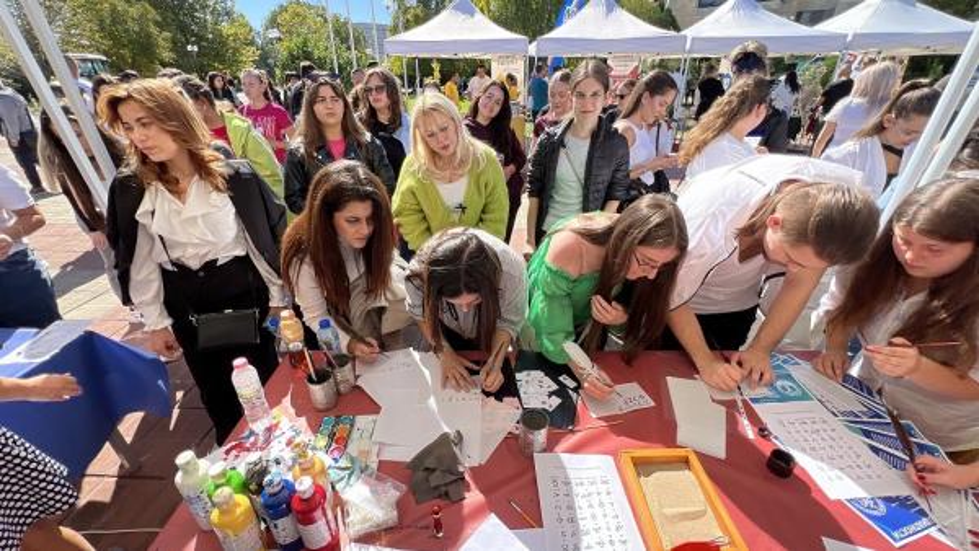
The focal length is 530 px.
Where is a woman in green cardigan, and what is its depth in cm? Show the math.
Position in the image: (604, 282)
Endpoints: (545, 356), (671, 201)
Size in pixels = sqrt((671 - 545)^2 + (356 - 201)^2) = 200 px
Physical size: about 57.7 cm
Depth = focal length * physical size / size in pixels = 530 * 57.7 / 200 = 152.9 cm
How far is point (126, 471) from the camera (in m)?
1.886
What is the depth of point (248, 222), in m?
1.655
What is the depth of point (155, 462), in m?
1.935
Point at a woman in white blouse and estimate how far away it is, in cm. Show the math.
Position in the image: (191, 238)
Endpoints: (146, 82), (237, 421)
Size in pixels = sqrt((237 - 146)^2 + (421 - 82)^2) = 351 px
Physical size: about 106.3 cm
Depth = focal length * physical size / size in pixels = 530 * 106.3 / 351 = 160.5 cm
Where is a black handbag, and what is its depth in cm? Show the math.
Position in the image: (222, 323)
Endpoints: (157, 237), (253, 344)
Size in pixels = sqrt((253 - 157)^2 + (344 - 237)^2) = 144 px
Physical size: about 44.4 cm
Depth = focal length * physical size / size in pixels = 530 * 44.4 / 144 = 163.4 cm
